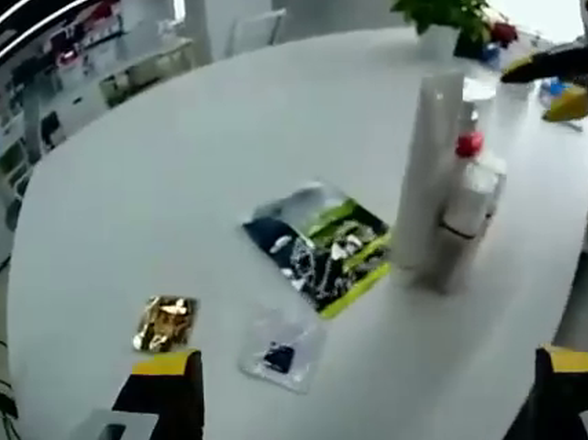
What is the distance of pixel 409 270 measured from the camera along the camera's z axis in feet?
0.729

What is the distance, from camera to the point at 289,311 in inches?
9.60

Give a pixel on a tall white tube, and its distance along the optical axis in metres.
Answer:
[424,172], 0.152 metres

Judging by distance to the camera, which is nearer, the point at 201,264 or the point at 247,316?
the point at 247,316

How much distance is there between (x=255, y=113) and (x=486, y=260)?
47.2 centimetres

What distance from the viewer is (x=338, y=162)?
1.269 ft

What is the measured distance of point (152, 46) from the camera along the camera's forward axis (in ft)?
7.307

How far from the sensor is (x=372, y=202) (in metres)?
0.324

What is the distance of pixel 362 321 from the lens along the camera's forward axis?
0.744 feet

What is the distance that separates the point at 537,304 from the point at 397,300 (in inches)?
5.66

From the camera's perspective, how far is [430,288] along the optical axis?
0.236 m

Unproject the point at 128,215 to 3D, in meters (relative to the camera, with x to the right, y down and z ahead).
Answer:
(-0.244, -0.008, 0.377)

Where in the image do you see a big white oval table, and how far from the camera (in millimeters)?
(165, 206), 374 millimeters

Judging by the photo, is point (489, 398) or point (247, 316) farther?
point (247, 316)

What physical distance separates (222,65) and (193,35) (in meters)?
1.965

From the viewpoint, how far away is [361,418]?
0.561ft

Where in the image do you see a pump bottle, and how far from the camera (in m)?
(468, 195), 0.159 m

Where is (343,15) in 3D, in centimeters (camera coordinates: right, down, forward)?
(35.4, -194.1, 225.1)

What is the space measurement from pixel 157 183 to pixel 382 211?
0.333 meters
